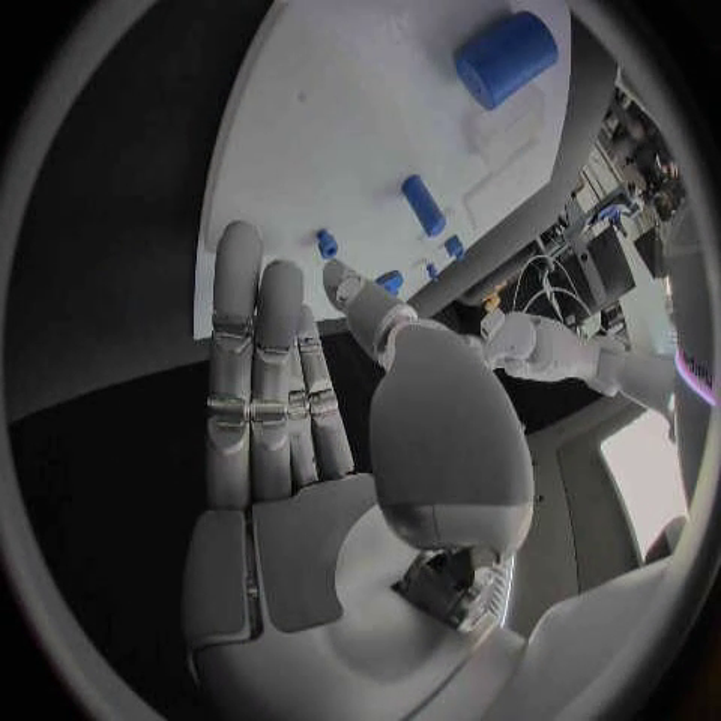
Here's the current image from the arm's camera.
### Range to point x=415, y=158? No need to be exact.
12cm

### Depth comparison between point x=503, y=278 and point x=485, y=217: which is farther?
point x=503, y=278

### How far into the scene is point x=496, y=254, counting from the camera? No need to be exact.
45cm

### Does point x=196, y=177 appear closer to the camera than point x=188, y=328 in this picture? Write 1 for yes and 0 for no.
1

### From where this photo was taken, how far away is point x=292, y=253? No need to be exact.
15cm

